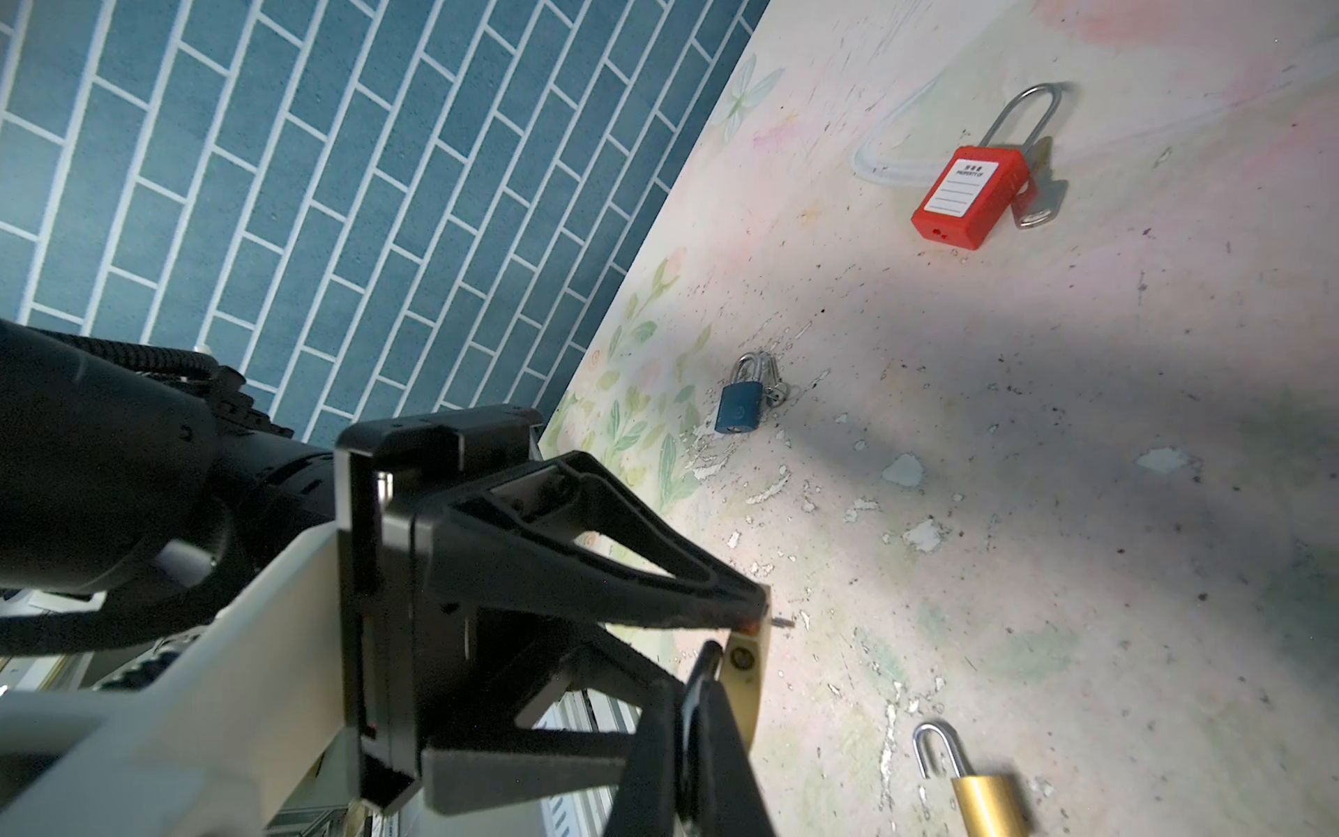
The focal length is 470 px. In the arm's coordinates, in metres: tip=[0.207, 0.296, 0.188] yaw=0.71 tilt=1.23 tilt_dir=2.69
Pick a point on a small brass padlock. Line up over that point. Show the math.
Small brass padlock: pixel (983, 809)
Spot straight below the gripper: (994, 734)
Error right in the image ≈ -0.009 m
Error up in the image ≈ -0.024 m
Image right, in the arm's axes = (cos(yaw), sin(yaw)) = (cos(0.71), sin(0.71)) = (0.758, 0.652)
Image up, in the arm's axes = (-sin(yaw), cos(yaw)) = (-0.652, 0.758)
Move = error right · image right + error up · image up = -0.009 · (0.758, 0.652) + (-0.024) · (-0.652, 0.758) = (0.009, -0.024) m
Target = tip + move = (0.207, 0.296) + (0.009, -0.024) = (0.216, 0.272) m
Length of the move = √(0.009² + (-0.024)²) = 0.026 m
Lined up to begin with (within 0.02 m)? 0.026 ≥ 0.02, so no
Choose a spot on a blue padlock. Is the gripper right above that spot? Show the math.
Blue padlock: pixel (755, 390)
Spot straight below the gripper: (994, 734)
Error right in the image ≈ -0.088 m
Error up in the image ≈ 0.212 m
Image right, in the arm's axes = (cos(yaw), sin(yaw)) = (cos(0.71), sin(0.71)) = (0.758, 0.652)
Image up, in the arm's axes = (-sin(yaw), cos(yaw)) = (-0.652, 0.758)
Move = error right · image right + error up · image up = -0.088 · (0.758, 0.652) + 0.212 · (-0.652, 0.758) = (-0.205, 0.103) m
Target = tip + move = (0.207, 0.296) + (-0.205, 0.103) = (0.002, 0.399) m
Length of the move = √((-0.205)² + 0.103²) = 0.229 m
Lined up (within 0.02 m)? 0.229 ≥ 0.02, so no
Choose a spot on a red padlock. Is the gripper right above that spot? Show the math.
Red padlock: pixel (987, 176)
Spot straight below the gripper: (994, 734)
Error right in the image ≈ 0.088 m
Error up in the image ≈ 0.242 m
Image right, in the arm's axes = (cos(yaw), sin(yaw)) = (cos(0.71), sin(0.71)) = (0.758, 0.652)
Image up, in the arm's axes = (-sin(yaw), cos(yaw)) = (-0.652, 0.758)
Move = error right · image right + error up · image up = 0.088 · (0.758, 0.652) + 0.242 · (-0.652, 0.758) = (-0.091, 0.241) m
Target = tip + move = (0.207, 0.296) + (-0.091, 0.241) = (0.116, 0.537) m
Length of the move = √((-0.091)² + 0.241²) = 0.258 m
Lined up (within 0.02 m)? 0.258 ≥ 0.02, so no
